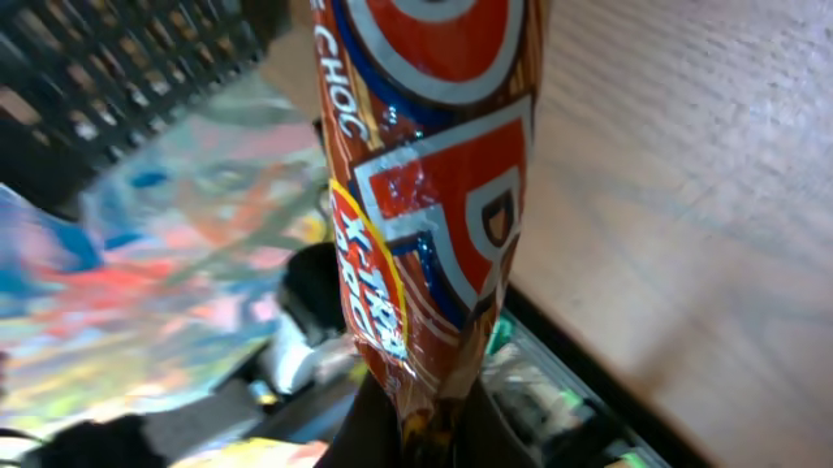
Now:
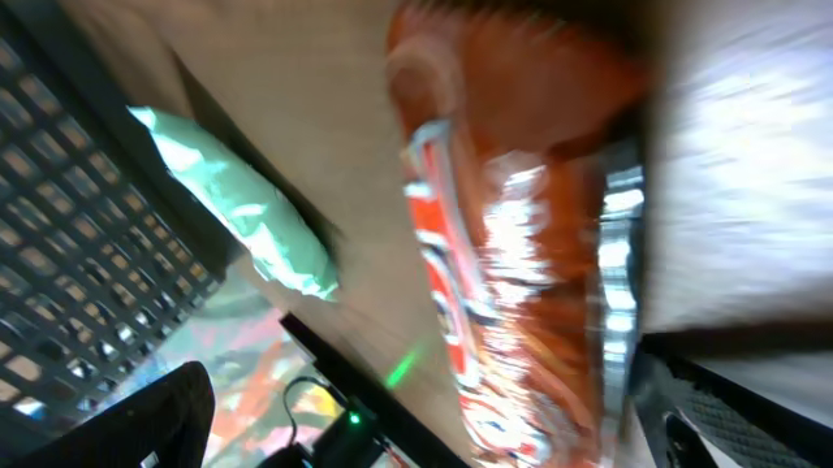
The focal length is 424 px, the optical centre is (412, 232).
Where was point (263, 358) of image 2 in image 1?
[263, 175]
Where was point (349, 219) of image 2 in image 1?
out of view
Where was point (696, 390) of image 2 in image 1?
on the gripper
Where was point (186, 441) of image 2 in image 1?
on the gripper
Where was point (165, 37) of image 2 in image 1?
out of view
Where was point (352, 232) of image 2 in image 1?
out of view
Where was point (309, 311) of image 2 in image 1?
hidden
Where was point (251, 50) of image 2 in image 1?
out of view
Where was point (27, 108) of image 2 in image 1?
out of view
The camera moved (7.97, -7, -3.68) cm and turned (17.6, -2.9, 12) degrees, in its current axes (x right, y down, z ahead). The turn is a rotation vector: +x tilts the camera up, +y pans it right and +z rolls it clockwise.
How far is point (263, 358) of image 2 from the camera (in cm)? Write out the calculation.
In image 1: (263, 175)
Lens distortion: small
Without the rotation = (263, 175) rotated by (-17.6, 2.9, -12) degrees = (290, 336)
Parallax in x = 290 - 263 = 27 px
Pixels from centre = 290 - 412 = -122 px
Depth = (focal length * move right - pixels from centre * move ahead) / parallax = (424 * 7.97 - (-122) * (-3.68)) / 27 = (3379.28 - 448.96) / 27 = 2930.32 / 27 = 108.5 cm
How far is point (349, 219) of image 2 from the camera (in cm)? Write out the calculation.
In image 1: out of view, so can't triangulate
Estimated depth ~ 17.5 cm
